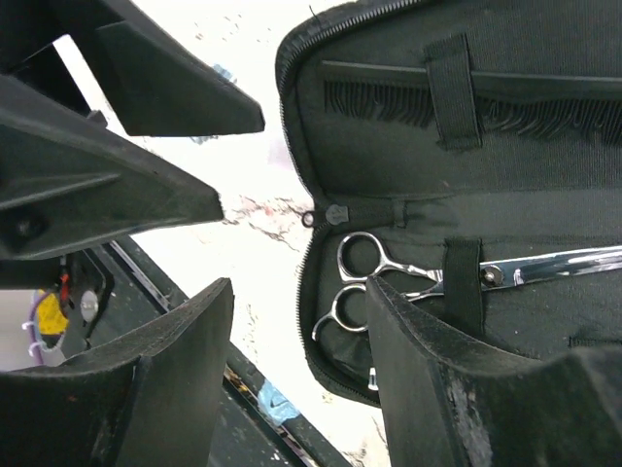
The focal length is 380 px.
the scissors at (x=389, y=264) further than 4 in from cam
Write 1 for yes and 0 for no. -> 1
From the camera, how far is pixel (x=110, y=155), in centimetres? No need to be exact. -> about 12 cm
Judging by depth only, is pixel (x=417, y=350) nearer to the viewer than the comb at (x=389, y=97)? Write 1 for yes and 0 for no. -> 1
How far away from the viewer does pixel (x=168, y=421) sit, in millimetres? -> about 82 mm
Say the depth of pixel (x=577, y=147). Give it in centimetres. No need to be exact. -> about 14 cm
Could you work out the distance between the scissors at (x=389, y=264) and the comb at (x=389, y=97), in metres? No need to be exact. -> about 0.08 m
